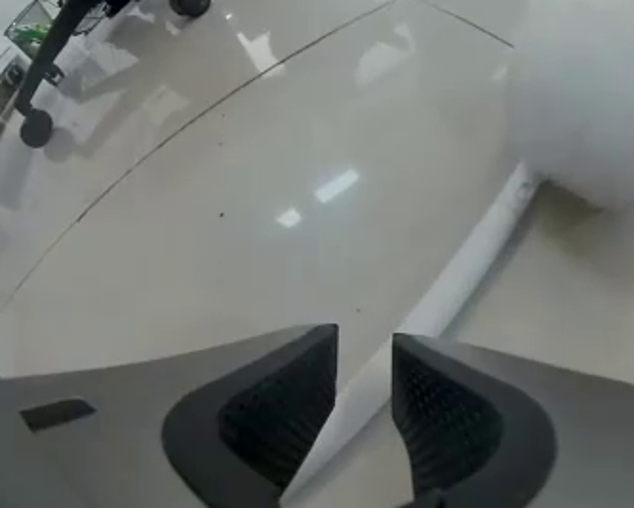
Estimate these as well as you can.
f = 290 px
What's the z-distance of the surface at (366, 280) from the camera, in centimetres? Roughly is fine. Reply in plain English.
The surface at (366, 280) appears at a camera distance of 15 centimetres.

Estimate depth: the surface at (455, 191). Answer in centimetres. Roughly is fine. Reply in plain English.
The z-distance from the camera to the surface at (455, 191) is 15 centimetres.

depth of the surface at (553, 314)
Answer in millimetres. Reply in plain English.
The surface at (553, 314) sits 112 millimetres from the camera.

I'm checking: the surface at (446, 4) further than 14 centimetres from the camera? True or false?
true

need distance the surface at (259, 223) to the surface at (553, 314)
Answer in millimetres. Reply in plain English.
As the crow flies, the surface at (259, 223) to the surface at (553, 314) is 175 millimetres.

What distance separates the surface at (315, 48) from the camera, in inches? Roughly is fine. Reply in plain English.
The range from the camera to the surface at (315, 48) is 9 inches.

